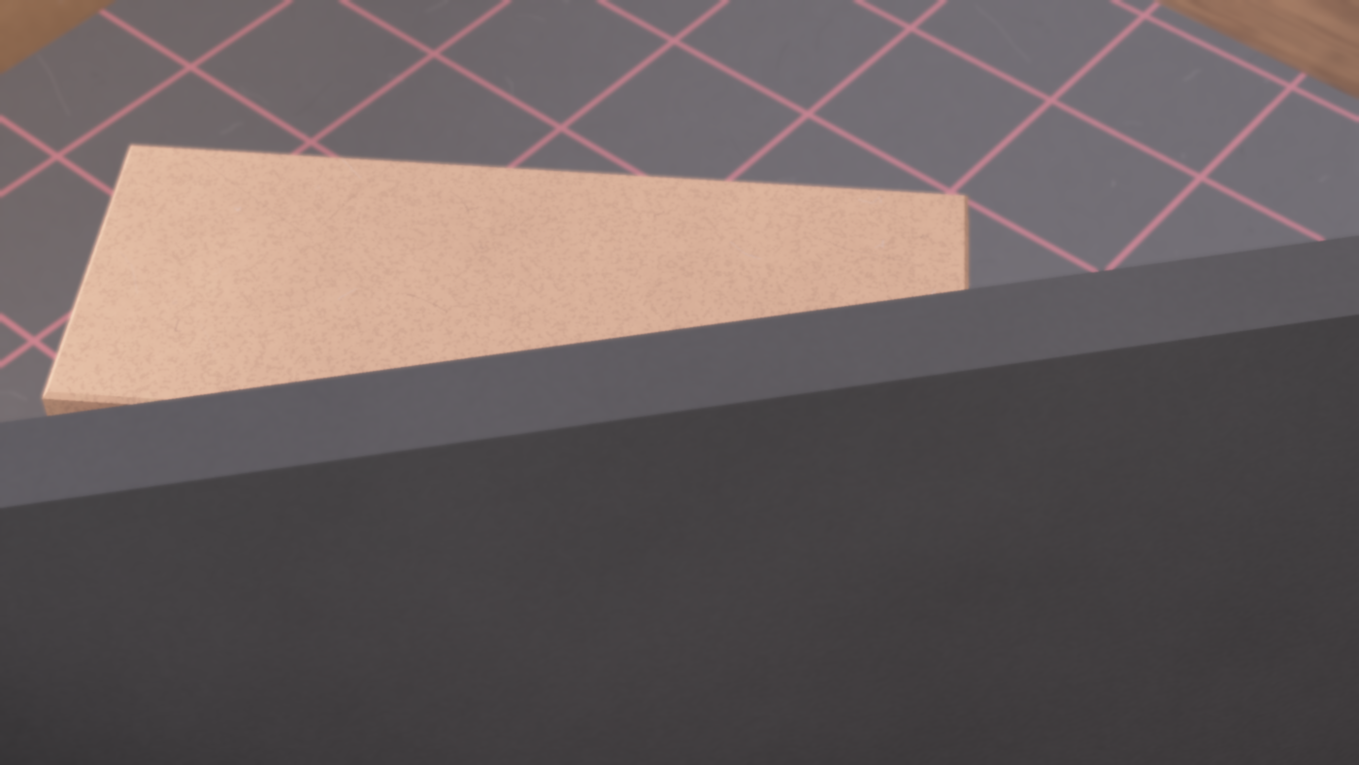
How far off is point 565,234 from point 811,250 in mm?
41

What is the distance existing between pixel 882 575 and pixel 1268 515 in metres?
0.04

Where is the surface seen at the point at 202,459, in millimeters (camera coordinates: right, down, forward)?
(-38, 6, 186)

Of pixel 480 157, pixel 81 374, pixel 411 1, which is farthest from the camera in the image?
pixel 411 1

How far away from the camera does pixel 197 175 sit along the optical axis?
396 mm

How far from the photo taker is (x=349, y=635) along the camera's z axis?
0.20 m

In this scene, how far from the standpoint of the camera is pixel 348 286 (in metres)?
0.38

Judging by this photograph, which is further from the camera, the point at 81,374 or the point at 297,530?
the point at 81,374

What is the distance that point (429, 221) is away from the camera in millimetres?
389

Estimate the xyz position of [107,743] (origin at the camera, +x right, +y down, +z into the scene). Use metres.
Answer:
(-0.051, 0.032, 0.208)

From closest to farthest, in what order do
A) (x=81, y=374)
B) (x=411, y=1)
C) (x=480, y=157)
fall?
(x=81, y=374), (x=480, y=157), (x=411, y=1)

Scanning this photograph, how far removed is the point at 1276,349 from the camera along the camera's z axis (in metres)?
0.20

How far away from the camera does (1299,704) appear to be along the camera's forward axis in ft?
0.80

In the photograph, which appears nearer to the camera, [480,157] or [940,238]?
[940,238]

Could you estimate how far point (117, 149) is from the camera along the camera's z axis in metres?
0.53

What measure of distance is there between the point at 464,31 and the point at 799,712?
361mm

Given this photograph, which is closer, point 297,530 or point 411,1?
point 297,530

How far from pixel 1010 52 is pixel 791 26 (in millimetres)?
53

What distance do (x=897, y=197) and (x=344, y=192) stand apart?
9.3cm

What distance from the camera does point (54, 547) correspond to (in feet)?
0.61

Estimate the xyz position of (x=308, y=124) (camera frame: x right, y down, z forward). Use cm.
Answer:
(-8.6, -6.0, 53.9)

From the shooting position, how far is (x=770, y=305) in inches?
14.82

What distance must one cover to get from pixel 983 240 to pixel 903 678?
299mm
